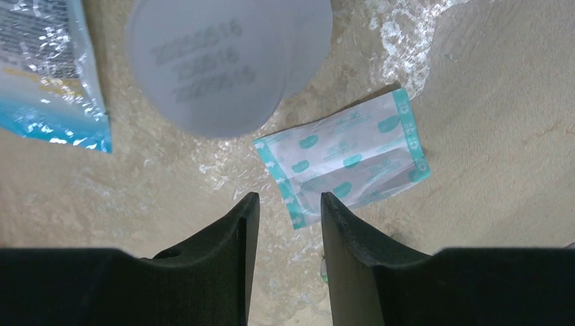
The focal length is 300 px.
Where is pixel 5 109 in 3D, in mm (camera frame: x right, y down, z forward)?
(-161, -33, 163)

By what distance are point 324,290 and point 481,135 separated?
0.556ft

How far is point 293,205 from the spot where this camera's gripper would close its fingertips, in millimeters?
50

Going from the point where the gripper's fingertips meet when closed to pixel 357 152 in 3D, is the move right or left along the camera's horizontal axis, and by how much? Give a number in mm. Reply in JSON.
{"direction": "right", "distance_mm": 40}

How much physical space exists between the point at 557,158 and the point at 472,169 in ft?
0.149

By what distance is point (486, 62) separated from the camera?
141 millimetres

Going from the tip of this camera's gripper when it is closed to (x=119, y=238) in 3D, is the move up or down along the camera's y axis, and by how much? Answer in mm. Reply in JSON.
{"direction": "down", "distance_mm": 40}

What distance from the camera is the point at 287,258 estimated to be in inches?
9.08

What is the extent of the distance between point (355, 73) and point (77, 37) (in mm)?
139

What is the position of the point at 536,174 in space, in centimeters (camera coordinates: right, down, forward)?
(14.5, 0.4, 17.4)

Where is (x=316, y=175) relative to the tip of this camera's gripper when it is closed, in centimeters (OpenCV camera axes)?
(1.7, -1.0, 3.5)

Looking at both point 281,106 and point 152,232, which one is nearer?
point 281,106

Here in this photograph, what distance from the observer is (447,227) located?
0.202 meters

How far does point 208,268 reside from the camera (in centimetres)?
5.8

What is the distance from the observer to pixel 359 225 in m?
0.100

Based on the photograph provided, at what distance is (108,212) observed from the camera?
21.5cm

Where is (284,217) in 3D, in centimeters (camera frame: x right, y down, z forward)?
(-0.6, 3.5, 20.7)

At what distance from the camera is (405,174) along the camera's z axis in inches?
6.99

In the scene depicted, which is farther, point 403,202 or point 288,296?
point 288,296

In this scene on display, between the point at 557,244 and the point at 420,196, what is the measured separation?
111mm

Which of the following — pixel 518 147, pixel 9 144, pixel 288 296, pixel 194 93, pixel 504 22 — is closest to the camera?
pixel 194 93

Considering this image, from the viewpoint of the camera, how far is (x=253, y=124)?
0.191 feet

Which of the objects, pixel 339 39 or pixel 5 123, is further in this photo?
pixel 5 123

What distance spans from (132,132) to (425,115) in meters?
0.169

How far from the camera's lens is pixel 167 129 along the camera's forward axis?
0.173m

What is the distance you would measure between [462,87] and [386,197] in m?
0.078

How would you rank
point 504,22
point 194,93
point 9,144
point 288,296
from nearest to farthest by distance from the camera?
1. point 194,93
2. point 504,22
3. point 9,144
4. point 288,296
